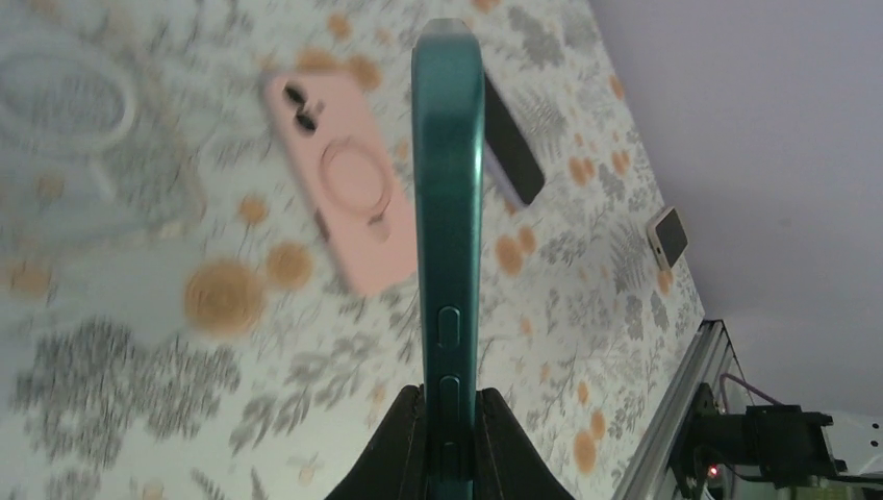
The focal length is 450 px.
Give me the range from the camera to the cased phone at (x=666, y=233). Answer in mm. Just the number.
726
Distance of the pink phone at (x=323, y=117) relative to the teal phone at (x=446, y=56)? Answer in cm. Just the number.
26.0
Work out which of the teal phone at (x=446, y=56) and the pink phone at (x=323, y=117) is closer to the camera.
teal phone
